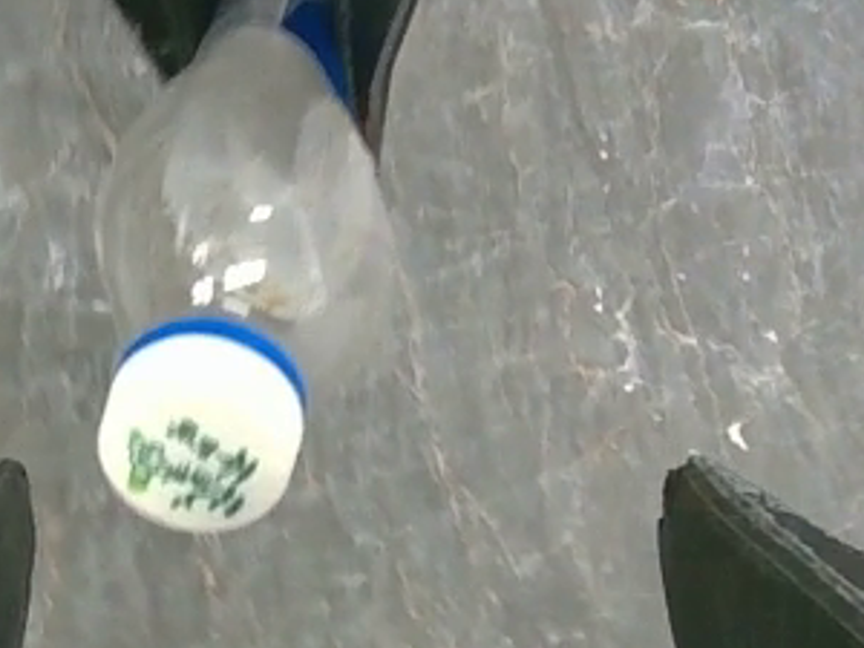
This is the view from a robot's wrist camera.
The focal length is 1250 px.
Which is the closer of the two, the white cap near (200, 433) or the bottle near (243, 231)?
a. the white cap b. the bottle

a

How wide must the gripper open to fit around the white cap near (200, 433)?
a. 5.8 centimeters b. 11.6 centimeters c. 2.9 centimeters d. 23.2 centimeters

c

